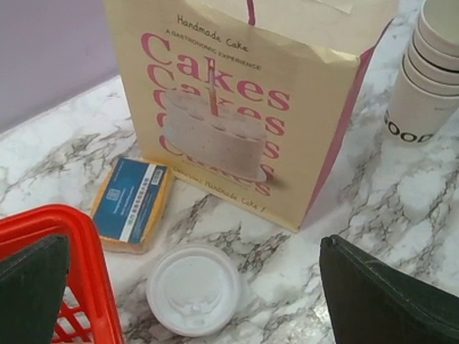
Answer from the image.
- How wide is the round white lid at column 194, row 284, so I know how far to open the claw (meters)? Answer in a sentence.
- A grasp on the round white lid at column 194, row 284 requires a jaw opening of about 0.092m.
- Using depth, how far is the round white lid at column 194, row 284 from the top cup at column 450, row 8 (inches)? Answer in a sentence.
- Between the round white lid at column 194, row 284 and the top cup at column 450, row 8, the distance is 15.1in.
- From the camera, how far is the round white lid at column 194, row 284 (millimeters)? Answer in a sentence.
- Looking through the camera, the round white lid at column 194, row 284 is about 449mm away.
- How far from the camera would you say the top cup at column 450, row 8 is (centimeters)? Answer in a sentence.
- From where the picture was taken, the top cup at column 450, row 8 is about 45.4cm away.
